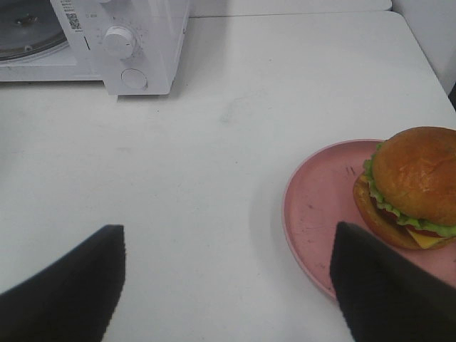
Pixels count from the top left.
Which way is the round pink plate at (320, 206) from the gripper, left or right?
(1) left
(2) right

2

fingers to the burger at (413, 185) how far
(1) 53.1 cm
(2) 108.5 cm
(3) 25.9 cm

3

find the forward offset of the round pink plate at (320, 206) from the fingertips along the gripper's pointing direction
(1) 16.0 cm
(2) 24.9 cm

2

